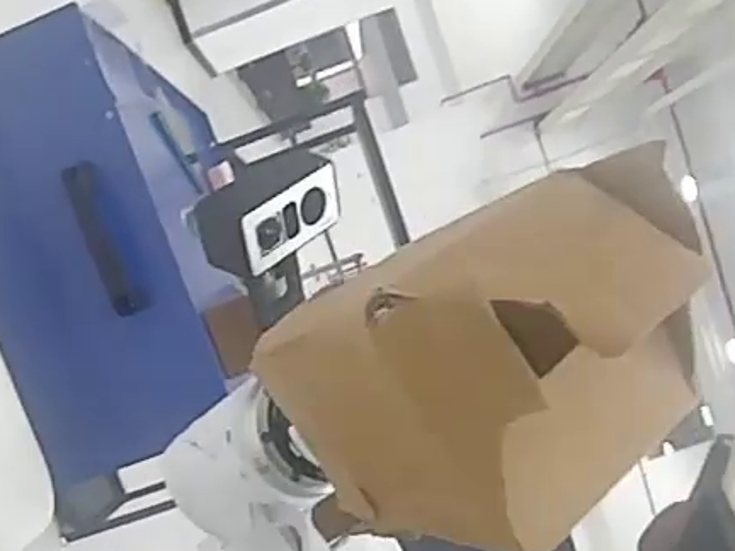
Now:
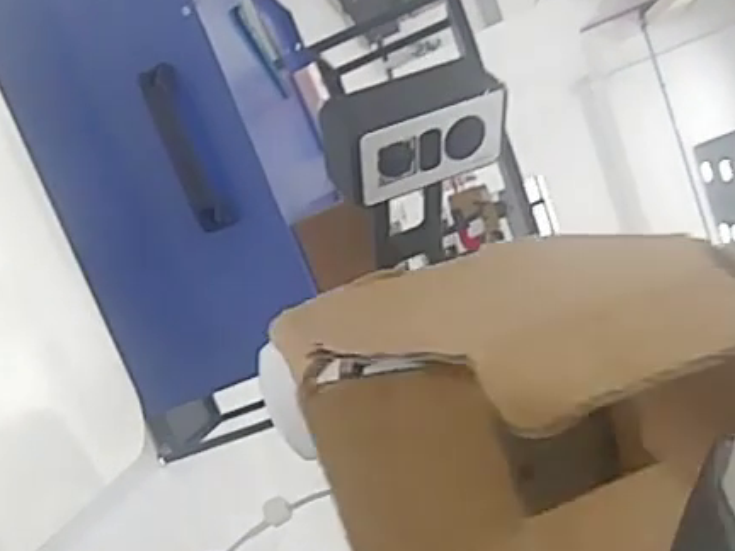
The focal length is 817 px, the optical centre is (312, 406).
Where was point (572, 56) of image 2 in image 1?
[473, 159]
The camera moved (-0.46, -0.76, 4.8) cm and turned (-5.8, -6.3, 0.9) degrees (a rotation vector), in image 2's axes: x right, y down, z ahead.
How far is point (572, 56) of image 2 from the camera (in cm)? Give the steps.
In image 1: (473, 159)
Lens distortion: small
Corrected for the turn = (473, 159) rotated by (5.8, 6.3, -0.9) degrees = (572, 53)
Disparity in y = 53 - 56 = -3 px, too small to triangulate
Estimated depth ≈ 688.6 cm
